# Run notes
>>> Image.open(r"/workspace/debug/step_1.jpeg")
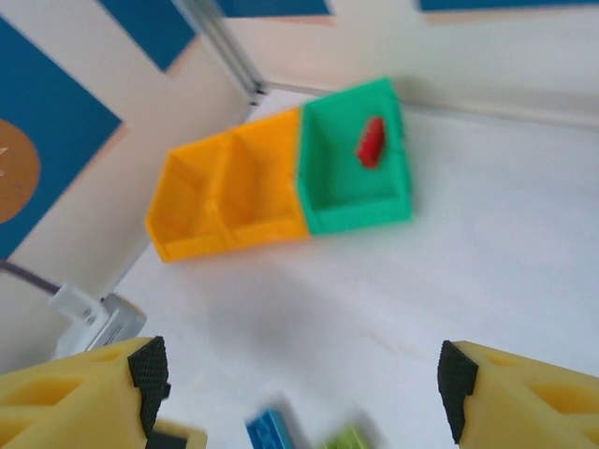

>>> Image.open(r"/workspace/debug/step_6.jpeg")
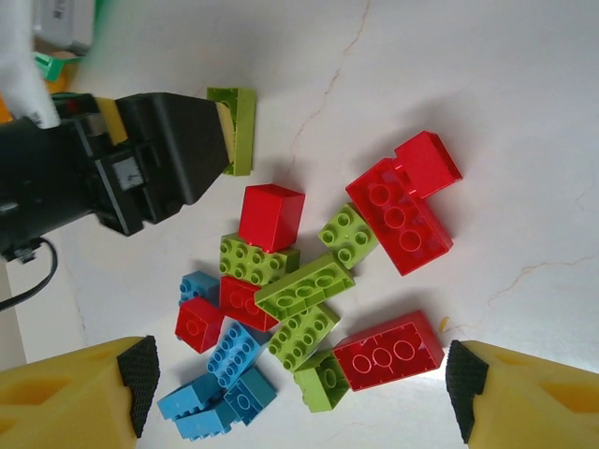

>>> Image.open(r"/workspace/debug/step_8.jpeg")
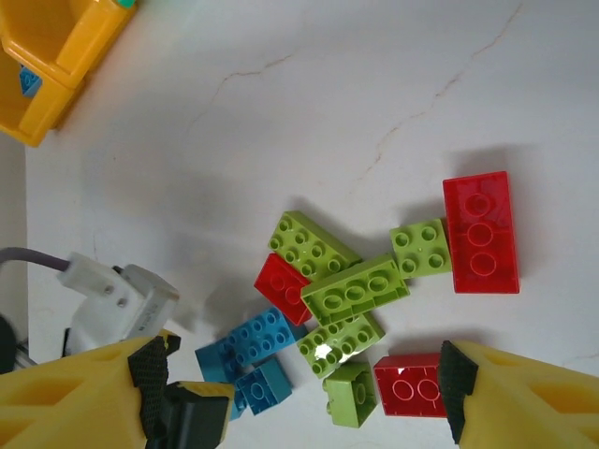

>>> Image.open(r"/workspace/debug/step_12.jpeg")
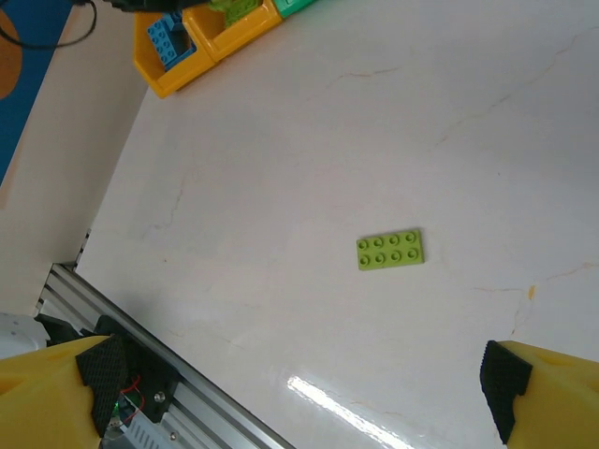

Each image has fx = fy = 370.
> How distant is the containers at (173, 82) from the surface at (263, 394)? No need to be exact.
Approx. 47 cm
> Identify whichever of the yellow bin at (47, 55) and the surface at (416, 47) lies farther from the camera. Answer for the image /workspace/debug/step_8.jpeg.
The yellow bin at (47, 55)
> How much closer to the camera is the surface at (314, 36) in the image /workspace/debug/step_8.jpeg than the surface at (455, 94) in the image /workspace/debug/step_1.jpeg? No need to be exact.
21 cm
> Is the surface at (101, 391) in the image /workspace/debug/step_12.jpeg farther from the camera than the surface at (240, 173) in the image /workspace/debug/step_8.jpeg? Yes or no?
No
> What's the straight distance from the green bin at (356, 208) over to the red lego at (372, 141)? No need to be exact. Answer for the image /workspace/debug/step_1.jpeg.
Approx. 11 cm
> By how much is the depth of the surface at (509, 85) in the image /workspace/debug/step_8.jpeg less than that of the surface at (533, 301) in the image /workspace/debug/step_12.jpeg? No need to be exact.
9 cm
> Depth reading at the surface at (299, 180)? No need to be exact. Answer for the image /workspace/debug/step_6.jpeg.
Approx. 27 cm
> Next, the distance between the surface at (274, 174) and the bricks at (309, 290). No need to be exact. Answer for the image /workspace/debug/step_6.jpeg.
Approx. 9 cm
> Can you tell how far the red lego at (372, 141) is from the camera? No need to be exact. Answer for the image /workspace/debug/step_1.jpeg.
Approx. 47 cm
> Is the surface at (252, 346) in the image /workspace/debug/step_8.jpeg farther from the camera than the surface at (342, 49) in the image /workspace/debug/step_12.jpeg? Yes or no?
No
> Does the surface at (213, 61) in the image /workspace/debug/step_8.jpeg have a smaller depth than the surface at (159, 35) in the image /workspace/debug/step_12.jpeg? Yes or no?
Yes
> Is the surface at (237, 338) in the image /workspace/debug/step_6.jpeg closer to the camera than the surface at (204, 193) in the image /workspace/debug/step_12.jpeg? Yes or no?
Yes
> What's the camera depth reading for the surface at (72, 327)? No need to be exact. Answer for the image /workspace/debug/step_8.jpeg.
Approx. 25 cm
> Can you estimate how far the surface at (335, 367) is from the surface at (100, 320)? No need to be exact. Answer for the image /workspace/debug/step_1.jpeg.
Approx. 23 cm
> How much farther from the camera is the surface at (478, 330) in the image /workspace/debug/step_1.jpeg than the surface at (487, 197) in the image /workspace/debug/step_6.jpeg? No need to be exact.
13 cm
